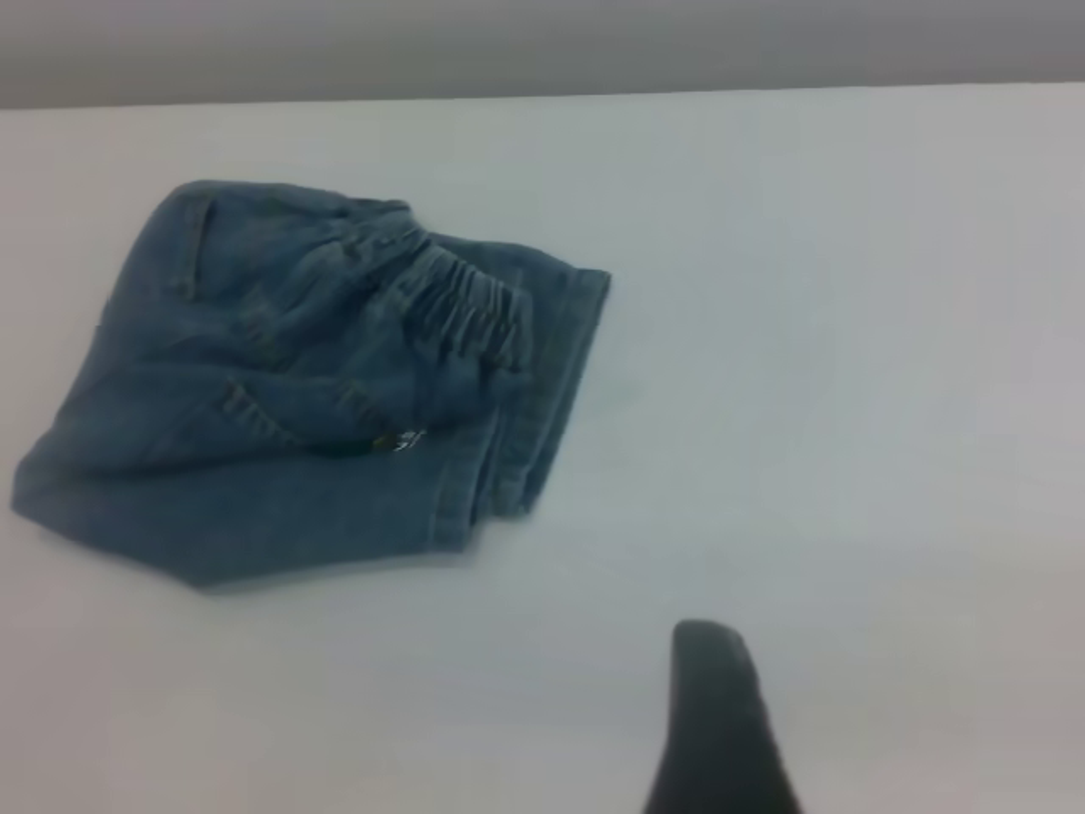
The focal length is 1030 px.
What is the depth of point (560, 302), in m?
0.57
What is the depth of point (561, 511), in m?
0.50
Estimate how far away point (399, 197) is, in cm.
66.8
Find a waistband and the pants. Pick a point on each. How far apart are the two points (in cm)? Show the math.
Waistband: at (460, 306), depth ≈ 52.7 cm
Pants: at (307, 390), depth ≈ 50.2 cm
Difference across the image ≈ 8.5 cm
Depth difference = 52.7 − 50.2 = 2.5 cm
Straight-line distance = √(difference across the image² + depth difference²) = √(8.5² + 2.5²) = 8.9 cm
